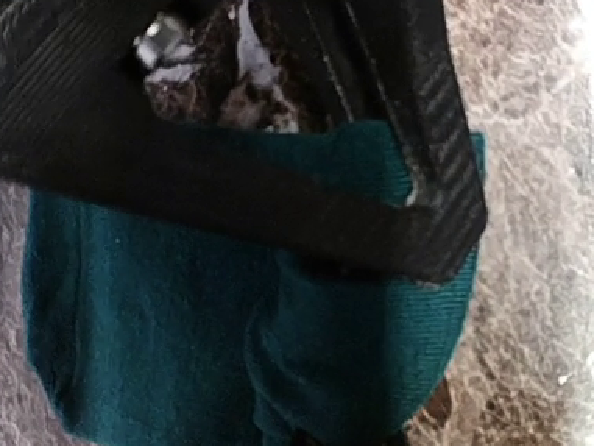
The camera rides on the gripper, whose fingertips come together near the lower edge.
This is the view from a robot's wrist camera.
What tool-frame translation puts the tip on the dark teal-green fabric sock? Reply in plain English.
Should be 35 millimetres to the left, 1 millimetre up and 21 millimetres forward.
